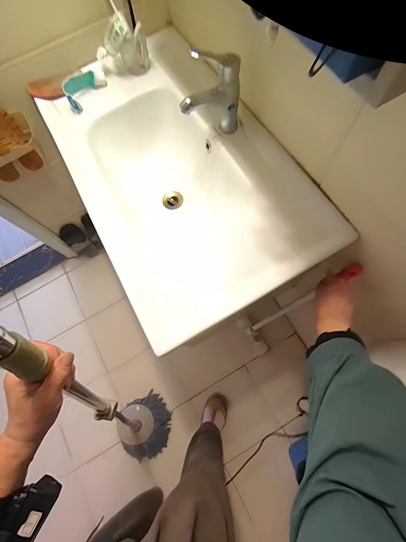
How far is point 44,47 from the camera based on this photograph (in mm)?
659

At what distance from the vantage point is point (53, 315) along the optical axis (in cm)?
144.1

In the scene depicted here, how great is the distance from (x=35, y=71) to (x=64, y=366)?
0.812 meters

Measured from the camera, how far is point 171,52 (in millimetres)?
721

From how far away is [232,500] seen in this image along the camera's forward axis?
1044 millimetres

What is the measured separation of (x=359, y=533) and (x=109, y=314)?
126.4 cm

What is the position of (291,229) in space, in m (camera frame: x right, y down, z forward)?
(0.192, -0.089, 0.548)

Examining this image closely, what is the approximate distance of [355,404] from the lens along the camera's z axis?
0.280 meters

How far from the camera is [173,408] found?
46.23 inches

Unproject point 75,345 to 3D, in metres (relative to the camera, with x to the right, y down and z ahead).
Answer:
(-0.628, 0.365, 1.249)

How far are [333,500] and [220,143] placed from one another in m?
0.656

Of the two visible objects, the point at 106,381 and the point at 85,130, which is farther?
the point at 106,381

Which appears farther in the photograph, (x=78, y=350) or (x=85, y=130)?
(x=78, y=350)

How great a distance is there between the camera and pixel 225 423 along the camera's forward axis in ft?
3.739

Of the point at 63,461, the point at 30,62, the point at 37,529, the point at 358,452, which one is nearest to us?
the point at 358,452

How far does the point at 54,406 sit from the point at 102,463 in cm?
106.8

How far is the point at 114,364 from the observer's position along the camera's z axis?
48.24 inches

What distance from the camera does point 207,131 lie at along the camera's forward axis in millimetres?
645

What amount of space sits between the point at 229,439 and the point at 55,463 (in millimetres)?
750

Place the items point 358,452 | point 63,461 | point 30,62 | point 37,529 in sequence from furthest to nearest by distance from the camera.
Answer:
point 63,461 > point 30,62 > point 37,529 > point 358,452

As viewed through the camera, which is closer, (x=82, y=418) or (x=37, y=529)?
(x=37, y=529)

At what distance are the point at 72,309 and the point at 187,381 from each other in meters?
0.779

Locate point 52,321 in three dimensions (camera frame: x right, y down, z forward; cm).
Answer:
(-85.5, 28.9, 144.4)
